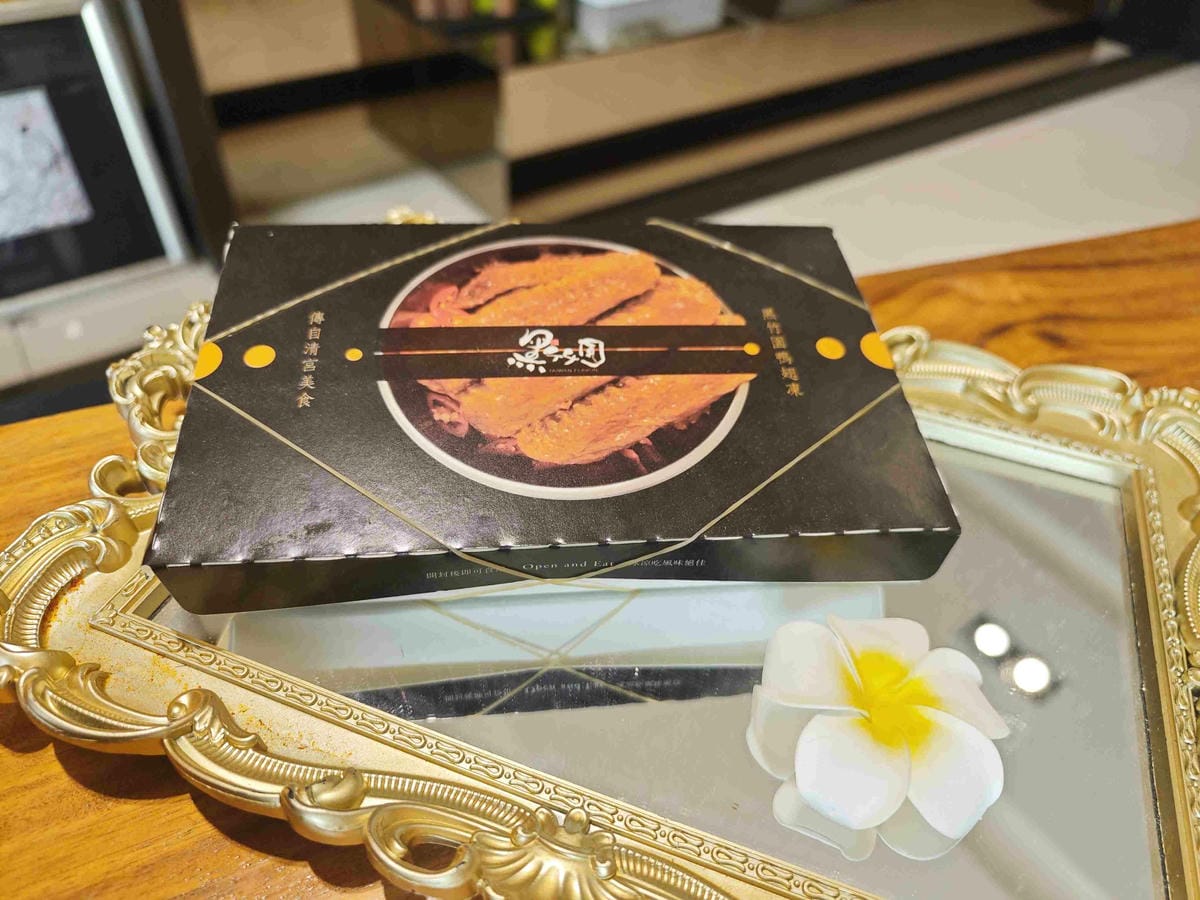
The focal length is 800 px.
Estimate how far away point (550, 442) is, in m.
0.251
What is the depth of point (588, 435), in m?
0.251
